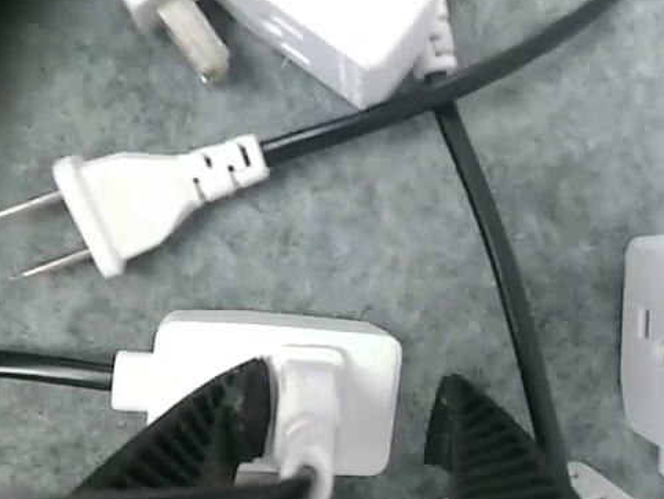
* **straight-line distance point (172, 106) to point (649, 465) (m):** 0.149
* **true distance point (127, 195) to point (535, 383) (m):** 0.098
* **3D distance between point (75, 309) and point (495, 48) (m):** 0.109
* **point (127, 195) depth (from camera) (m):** 0.126
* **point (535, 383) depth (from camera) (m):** 0.140
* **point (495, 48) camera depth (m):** 0.139
